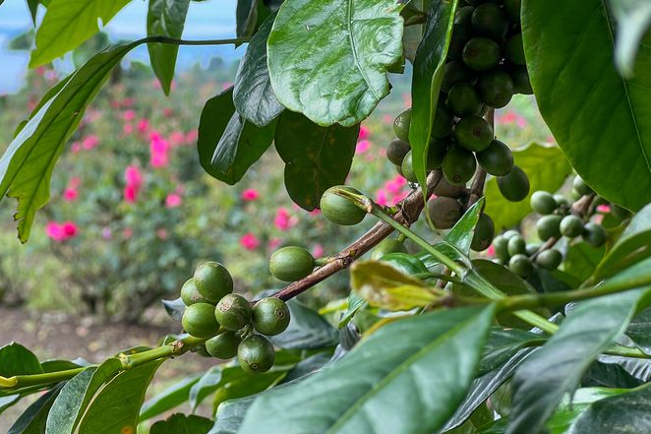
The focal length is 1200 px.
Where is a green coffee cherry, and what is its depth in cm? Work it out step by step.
Pixel: (340, 207)
Edge pixels: (324, 194), (360, 221)
Size in pixels = sqrt((360 - 324)**2 + (221 - 194)**2) = 45 px
Real size ~ 1.4 cm
Depth = focal length * real size / size in pixels = 1200 * 1.4 / 45 = 37.3 cm
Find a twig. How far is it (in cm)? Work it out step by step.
Pixel: (365, 240)
Edge pixels: (282, 299), (440, 179)
Size in pixels = sqrt((440 - 282)**2 + (299 - 179)**2) = 198 px
Real size ~ 6.3 cm
Depth = focal length * real size / size in pixels = 1200 * 6.3 / 198 = 38.2 cm
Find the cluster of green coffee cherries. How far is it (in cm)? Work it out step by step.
Pixel: (548, 231)
Edge pixels: (503, 264), (598, 197)
Size in pixels = sqrt((598 - 503)**2 + (264 - 197)**2) = 116 px
Real size ~ 5.4 cm
Depth = focal length * real size / size in pixels = 1200 * 5.4 / 116 = 55.9 cm
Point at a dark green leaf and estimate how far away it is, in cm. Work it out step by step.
Pixel: (256, 81)
Edge pixels: (255, 0), (257, 125)
Size in pixels = sqrt((257 - 255)**2 + (125 - 0)**2) = 125 px
Real size ~ 4.0 cm
Depth = focal length * real size / size in pixels = 1200 * 4.0 / 125 = 38.4 cm
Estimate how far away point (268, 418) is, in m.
0.270
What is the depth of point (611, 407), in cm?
31.6
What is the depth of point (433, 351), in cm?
26.8
